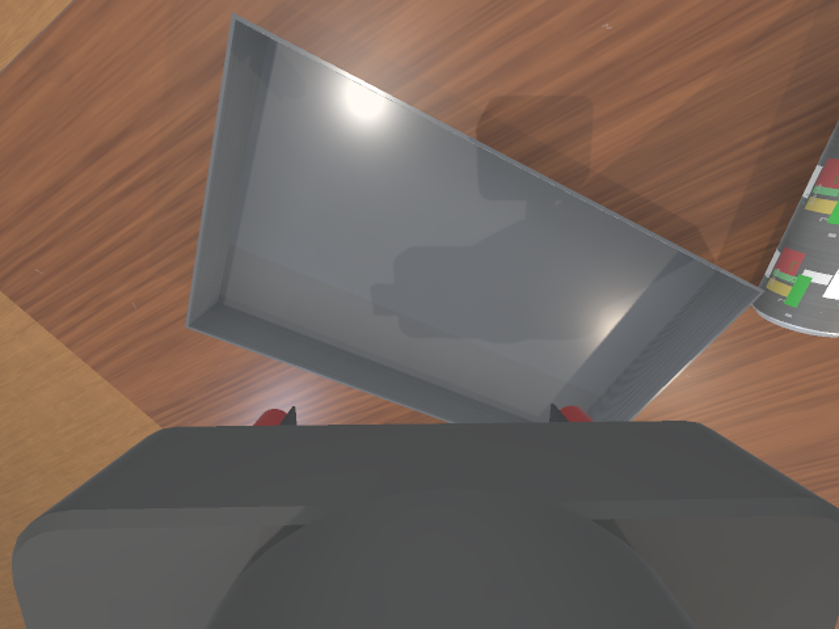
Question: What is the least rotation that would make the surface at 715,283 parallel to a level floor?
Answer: About 89°

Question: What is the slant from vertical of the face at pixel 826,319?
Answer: About 63°

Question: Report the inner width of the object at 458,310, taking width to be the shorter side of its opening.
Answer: About 17.8 centimetres

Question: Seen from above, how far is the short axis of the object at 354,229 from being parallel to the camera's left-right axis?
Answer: About 69°

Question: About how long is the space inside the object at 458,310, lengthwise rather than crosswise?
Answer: About 31.8 centimetres

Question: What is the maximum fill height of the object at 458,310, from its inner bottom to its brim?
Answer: About 3.7 centimetres

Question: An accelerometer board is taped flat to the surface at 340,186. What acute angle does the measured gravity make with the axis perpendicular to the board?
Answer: About 0°

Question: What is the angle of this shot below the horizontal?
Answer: About 62°

